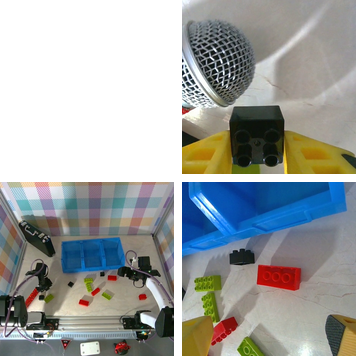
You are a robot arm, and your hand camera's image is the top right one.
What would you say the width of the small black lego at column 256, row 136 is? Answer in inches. 1.2 inches
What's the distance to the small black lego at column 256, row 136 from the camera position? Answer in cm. 8.2 centimetres
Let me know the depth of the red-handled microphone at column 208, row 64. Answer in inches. 2.6 inches
